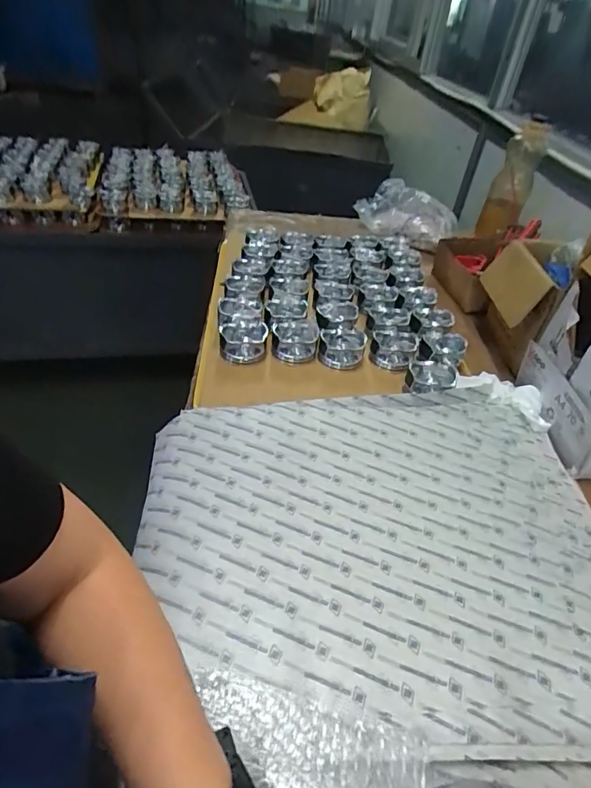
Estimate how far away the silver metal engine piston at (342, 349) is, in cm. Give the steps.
Opposite edges: (318, 349), (365, 349)
True size ≈ 8.6 cm
Apparent size = 365 - 318 = 47 px
Focal length ≈ 460 px
Distance from the camera = focal length * true size / apparent size = 460 * 8.6 / 47 = 84.2 cm
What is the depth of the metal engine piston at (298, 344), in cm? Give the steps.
Opposite edges: (271, 337), (318, 337)
True size ≈ 8.5 cm
Apparent size = 318 - 271 = 47 px
Distance from the camera = focal length * true size / apparent size = 460 * 8.5 / 47 = 83.2 cm
